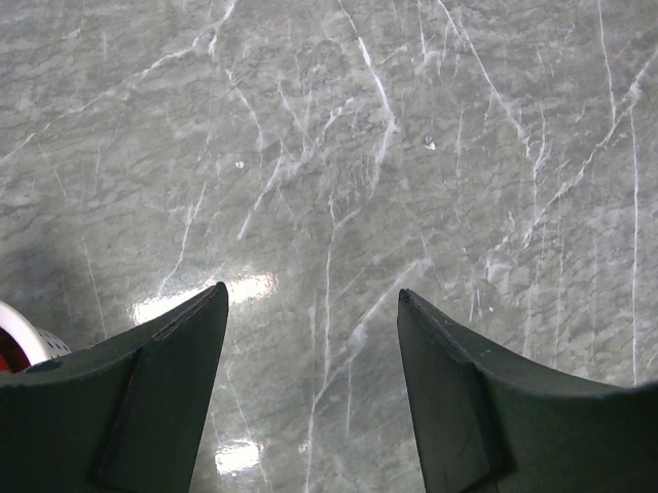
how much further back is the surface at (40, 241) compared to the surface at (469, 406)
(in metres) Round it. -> 0.25m
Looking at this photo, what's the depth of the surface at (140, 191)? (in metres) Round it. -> 0.34m
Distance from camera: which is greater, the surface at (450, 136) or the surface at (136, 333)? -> the surface at (450, 136)
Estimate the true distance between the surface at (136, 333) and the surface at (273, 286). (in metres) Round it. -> 0.24m
